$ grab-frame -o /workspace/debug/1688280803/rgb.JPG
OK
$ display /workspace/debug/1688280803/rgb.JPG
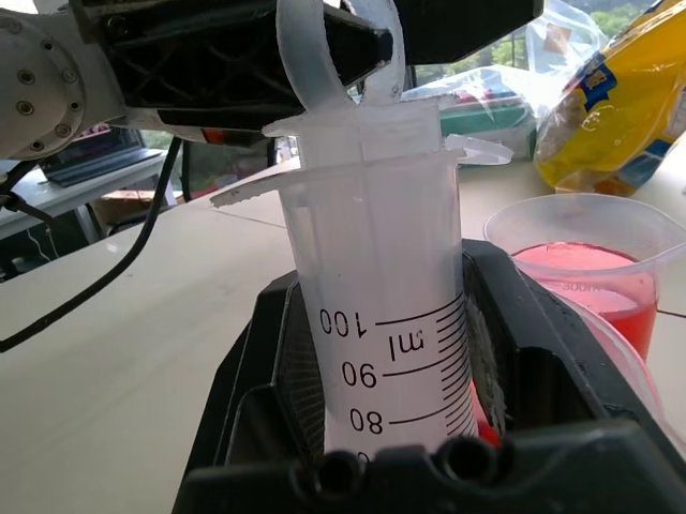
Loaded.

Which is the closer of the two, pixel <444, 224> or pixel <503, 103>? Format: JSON {"result": "pixel <444, 224>"}
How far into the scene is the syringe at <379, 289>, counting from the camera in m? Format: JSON {"result_m": 0.075}
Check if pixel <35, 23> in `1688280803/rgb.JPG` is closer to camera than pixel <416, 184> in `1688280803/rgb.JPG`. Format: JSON {"result": false}
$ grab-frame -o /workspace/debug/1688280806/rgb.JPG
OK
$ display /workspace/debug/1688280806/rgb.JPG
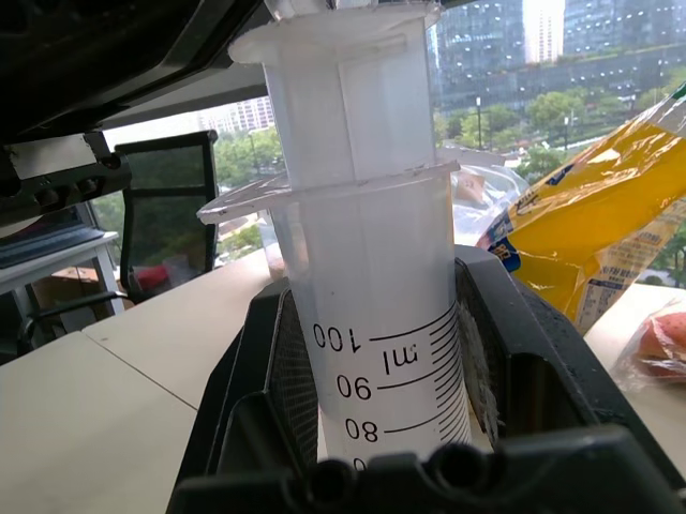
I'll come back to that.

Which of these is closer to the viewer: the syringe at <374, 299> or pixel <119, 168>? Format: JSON {"result": "syringe at <374, 299>"}
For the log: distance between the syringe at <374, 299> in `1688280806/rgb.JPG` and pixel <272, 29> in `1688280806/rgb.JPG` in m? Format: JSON {"result_m": 0.047}
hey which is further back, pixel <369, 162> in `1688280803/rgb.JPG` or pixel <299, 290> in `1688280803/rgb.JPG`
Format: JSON {"result": "pixel <299, 290> in `1688280803/rgb.JPG`"}
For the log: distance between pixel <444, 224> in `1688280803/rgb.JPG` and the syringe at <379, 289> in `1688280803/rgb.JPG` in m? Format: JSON {"result_m": 0.017}
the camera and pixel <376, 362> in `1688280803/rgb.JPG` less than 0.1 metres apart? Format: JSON {"result": true}
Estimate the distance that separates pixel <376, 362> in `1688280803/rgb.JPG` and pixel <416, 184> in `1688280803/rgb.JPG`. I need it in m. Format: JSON {"result_m": 0.033}
